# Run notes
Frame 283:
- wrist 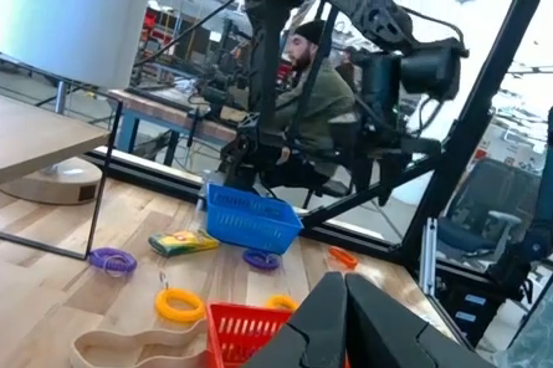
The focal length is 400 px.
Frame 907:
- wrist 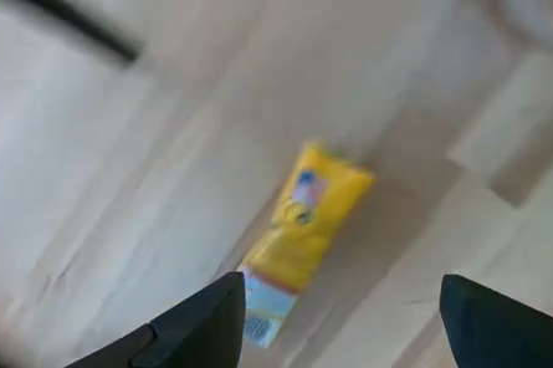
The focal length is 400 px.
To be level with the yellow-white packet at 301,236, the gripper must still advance 6.4 cm.
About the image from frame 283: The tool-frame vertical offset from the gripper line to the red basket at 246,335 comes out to 16.0 cm down.
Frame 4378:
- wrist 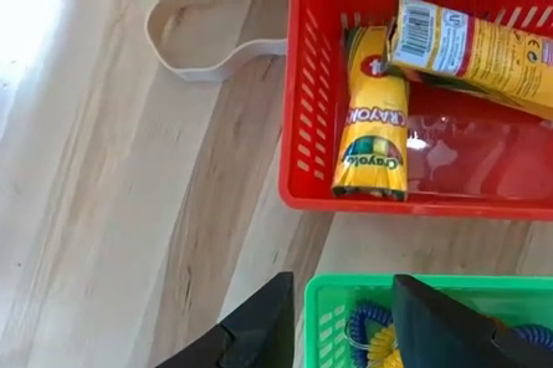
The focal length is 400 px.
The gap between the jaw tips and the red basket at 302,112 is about 10.1 cm.
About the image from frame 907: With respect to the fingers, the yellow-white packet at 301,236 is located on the left.
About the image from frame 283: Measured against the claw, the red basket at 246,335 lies left.
